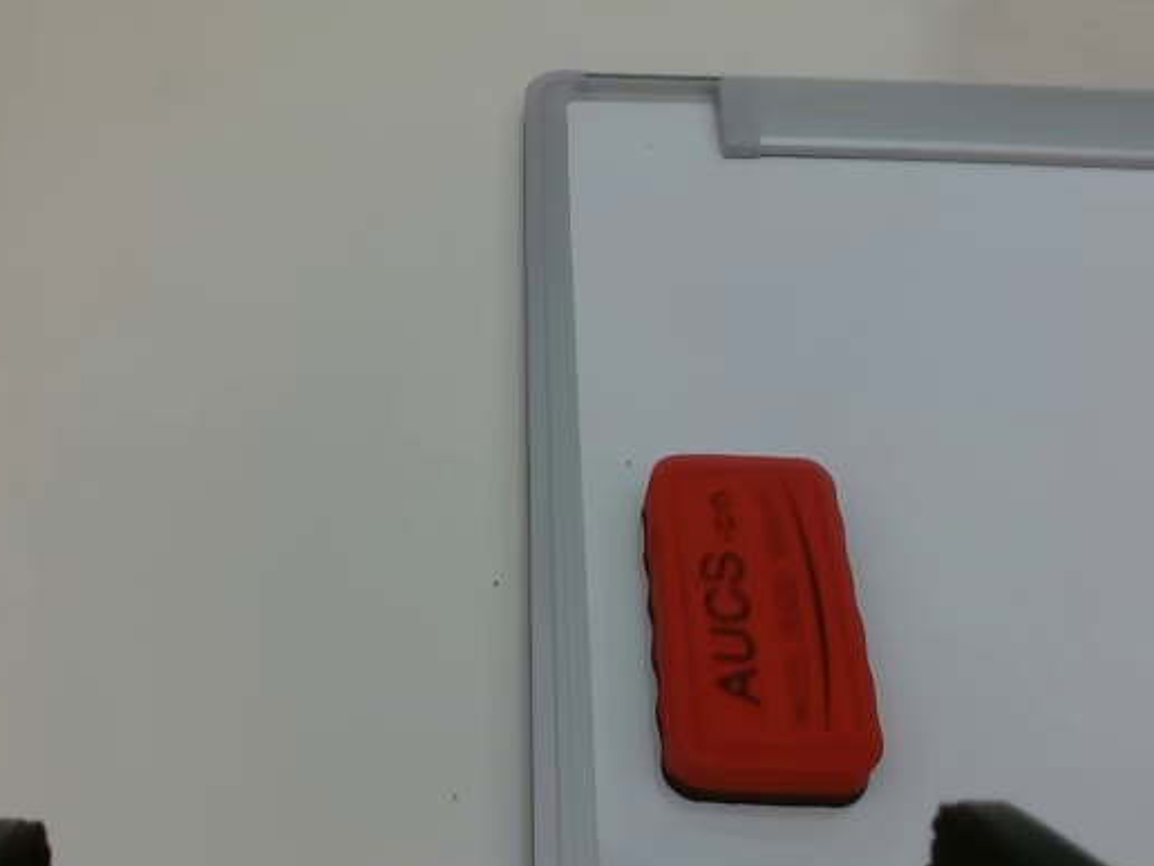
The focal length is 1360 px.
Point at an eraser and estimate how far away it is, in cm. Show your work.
Location: (757, 629)
Edges: (653, 638), (862, 622)
Span in pixels = sqrt((862 - 653)**2 + (638 - 622)**2) = 210 px
Physical span ~ 5.9 cm
Depth = focal length * physical span / span in pixels = 1360 * 5.9 / 210 = 38.2 cm
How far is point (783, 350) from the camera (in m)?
0.484
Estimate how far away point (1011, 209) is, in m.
0.534
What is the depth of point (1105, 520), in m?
0.437
